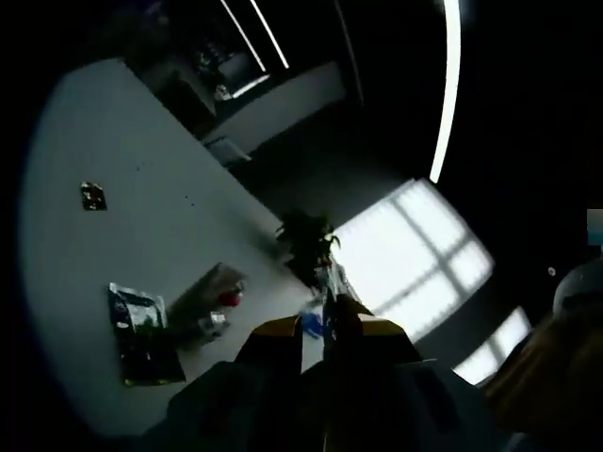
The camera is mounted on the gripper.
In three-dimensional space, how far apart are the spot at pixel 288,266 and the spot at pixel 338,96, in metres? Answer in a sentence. In the real scene, the spot at pixel 288,266 and the spot at pixel 338,96 are separated by 2.66 m, point to point.
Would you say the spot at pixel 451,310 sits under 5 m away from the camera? yes
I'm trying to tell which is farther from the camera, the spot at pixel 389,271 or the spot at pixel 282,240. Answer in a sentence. Between the spot at pixel 389,271 and the spot at pixel 282,240, the more distant from the lens is the spot at pixel 389,271.
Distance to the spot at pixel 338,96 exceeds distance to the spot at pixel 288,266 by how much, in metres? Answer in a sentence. The front-to-back separation from the spot at pixel 288,266 back to the spot at pixel 338,96 is 1.33 m.
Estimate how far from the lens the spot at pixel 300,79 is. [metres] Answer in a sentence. Measured from the camera, the spot at pixel 300,79 is 2.05 m away.
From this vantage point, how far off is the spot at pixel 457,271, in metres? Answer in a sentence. From where the picture was taken, the spot at pixel 457,271 is about 2.05 m away.
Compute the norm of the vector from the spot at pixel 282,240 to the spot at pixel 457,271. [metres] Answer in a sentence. As the crow flies, the spot at pixel 282,240 to the spot at pixel 457,271 is 2.23 m.
